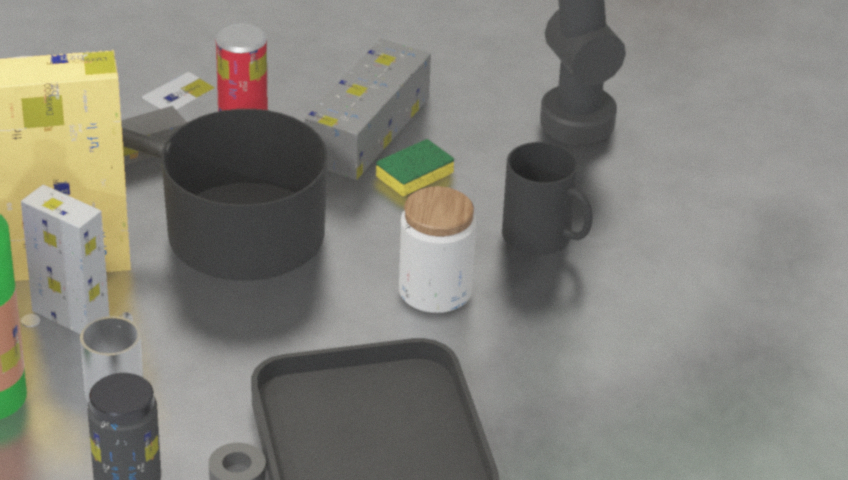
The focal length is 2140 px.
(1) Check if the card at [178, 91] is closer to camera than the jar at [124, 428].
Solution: no
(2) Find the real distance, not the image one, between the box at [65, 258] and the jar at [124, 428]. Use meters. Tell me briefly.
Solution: Around 0.29 m.
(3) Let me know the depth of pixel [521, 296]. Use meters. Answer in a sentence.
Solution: It's about 2.57 m away.
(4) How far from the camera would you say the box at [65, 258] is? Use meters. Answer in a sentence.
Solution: Its depth is about 2.42 m.
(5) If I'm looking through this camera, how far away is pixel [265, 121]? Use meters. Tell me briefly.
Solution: 2.66 m from the camera.
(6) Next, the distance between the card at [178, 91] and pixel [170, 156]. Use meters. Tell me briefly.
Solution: About 0.29 m apart.
